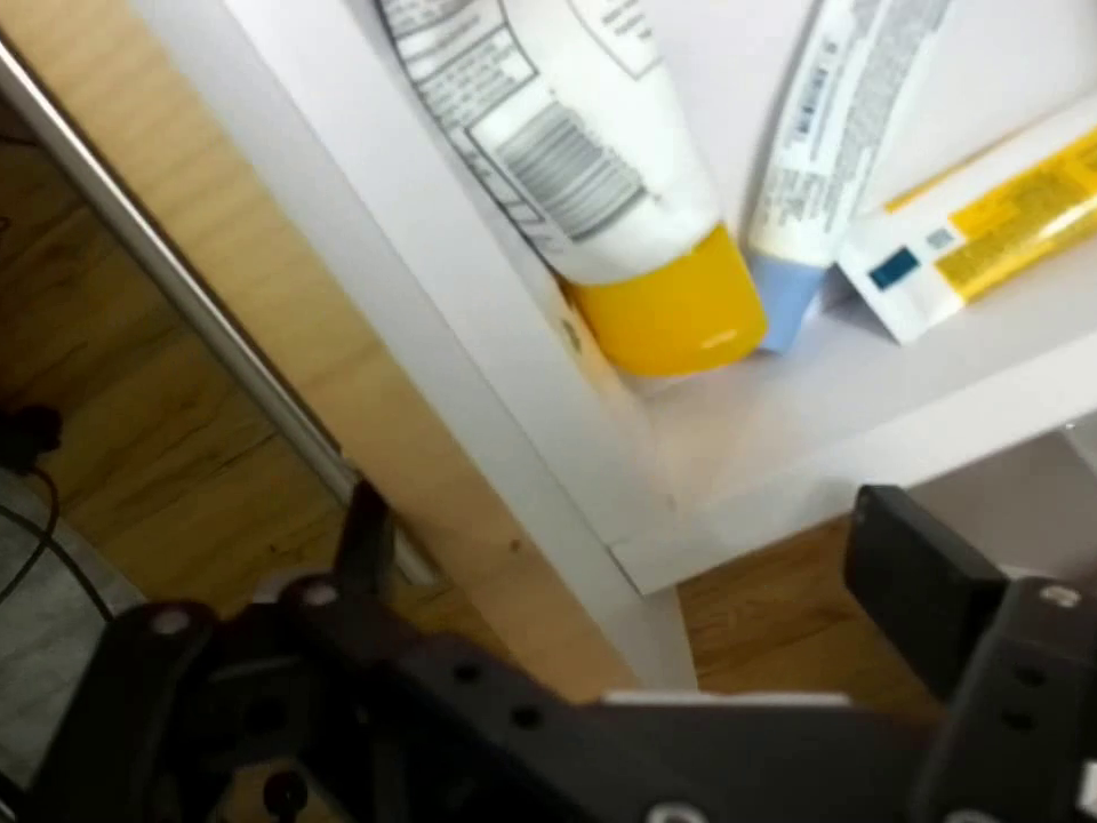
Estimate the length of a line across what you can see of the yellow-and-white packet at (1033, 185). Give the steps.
True span ≈ 2.6 cm
Edges: (1007, 140), (1069, 246)
Span in the image = √((1069 - 1007)² + (246 - 140)²) = 123 px
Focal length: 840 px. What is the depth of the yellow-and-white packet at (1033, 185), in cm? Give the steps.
Depth = focal length × true span / span in the image = 840 × 2.6 / 123 = 17.8 cm
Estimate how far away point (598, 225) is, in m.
0.157
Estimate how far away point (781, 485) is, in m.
0.160
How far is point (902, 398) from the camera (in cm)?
16.0
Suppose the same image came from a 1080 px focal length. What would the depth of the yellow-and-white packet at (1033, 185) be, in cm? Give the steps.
Depth = focal length × true span / span in the image = 1080 × 2.6 / 123 = 22.8 cm
